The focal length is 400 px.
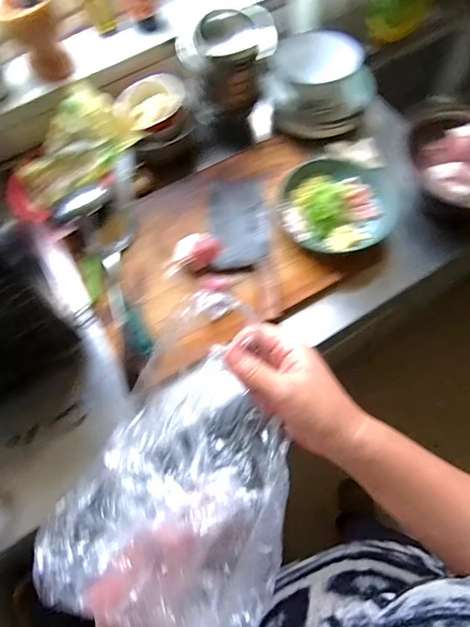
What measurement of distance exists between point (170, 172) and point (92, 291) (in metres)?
0.292

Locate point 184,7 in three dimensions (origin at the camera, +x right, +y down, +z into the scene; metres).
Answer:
(-0.096, -0.577, 0.747)

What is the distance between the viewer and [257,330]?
352mm

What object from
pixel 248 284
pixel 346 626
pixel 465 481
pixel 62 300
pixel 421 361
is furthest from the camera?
pixel 421 361

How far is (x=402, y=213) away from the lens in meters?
0.748

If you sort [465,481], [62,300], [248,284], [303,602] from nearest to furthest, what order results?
[465,481] < [303,602] < [248,284] < [62,300]

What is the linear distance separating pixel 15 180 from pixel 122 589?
0.636 metres

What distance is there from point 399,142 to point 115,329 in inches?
26.54

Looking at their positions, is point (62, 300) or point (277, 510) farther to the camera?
point (62, 300)

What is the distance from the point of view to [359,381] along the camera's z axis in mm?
1923

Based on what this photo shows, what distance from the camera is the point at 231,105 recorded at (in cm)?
74.8

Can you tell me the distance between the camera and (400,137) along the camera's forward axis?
0.813 meters

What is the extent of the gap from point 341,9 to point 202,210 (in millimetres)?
548

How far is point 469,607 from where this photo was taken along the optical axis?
26.2cm

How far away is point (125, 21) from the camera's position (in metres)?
0.741

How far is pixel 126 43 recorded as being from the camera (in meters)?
0.726

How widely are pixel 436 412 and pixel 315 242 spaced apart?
1.604 meters

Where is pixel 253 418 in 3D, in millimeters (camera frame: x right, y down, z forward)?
(16, 89, 337)

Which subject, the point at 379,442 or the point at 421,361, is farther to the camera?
the point at 421,361

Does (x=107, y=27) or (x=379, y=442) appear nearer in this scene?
(x=379, y=442)

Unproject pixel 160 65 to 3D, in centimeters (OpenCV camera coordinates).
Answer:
(-13.2, -43.9, 70.0)

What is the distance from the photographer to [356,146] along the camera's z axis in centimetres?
73.6

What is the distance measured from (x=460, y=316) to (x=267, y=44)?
1.497 metres
